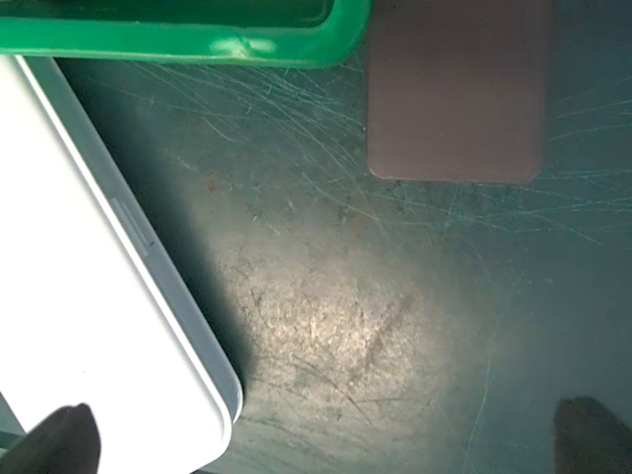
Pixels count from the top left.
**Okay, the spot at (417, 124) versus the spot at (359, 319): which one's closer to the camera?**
spot at (417, 124)

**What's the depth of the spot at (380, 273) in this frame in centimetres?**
22.8

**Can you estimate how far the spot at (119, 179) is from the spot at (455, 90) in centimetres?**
15.1

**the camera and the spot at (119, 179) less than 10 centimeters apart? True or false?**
False

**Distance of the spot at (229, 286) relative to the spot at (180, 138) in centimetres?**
6.9

